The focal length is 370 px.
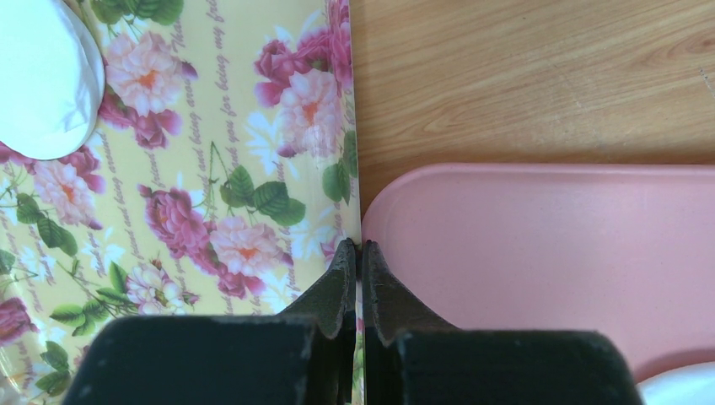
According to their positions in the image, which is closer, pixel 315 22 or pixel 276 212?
pixel 315 22

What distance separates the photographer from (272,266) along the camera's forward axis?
16.6cm

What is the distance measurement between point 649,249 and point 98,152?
22.9cm

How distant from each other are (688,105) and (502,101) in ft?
0.200

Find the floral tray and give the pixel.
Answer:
(211, 126)

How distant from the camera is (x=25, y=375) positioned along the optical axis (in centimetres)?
20.7

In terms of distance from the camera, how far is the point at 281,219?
158 mm

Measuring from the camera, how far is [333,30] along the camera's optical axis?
0.427ft

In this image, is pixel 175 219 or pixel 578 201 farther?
pixel 175 219

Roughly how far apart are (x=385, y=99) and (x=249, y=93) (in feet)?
0.172

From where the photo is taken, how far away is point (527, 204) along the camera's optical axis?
14.2 centimetres

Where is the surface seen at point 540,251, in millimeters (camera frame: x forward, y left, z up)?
(148, -72, -19)

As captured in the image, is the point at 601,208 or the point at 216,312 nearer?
the point at 601,208

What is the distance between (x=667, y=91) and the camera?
123 millimetres

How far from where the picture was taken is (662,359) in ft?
0.517

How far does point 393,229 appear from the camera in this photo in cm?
15.2

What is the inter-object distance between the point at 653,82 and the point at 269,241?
0.157m

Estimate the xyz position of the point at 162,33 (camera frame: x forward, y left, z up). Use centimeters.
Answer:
(13.4, 7.5, 6.4)
